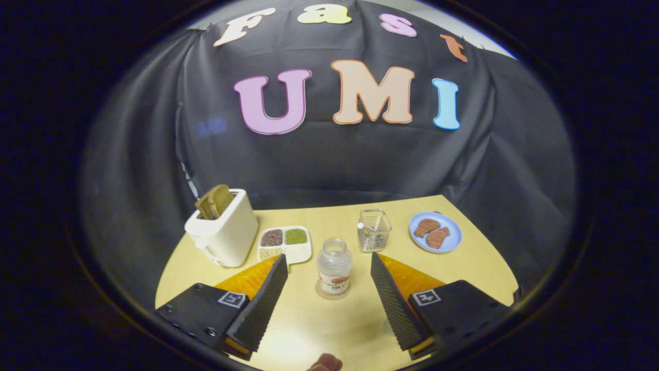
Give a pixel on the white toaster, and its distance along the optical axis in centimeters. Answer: (222, 232), 31 centimetres
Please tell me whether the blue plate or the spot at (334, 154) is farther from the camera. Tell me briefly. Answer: Farther: the spot at (334, 154)
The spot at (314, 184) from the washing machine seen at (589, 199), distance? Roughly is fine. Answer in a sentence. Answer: I'd need a view that shows the washing machine, and this one doesn't.
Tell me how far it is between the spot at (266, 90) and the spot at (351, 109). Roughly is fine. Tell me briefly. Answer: About 34 centimetres.
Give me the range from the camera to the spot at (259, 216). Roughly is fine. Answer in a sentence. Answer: The depth is 57 centimetres.
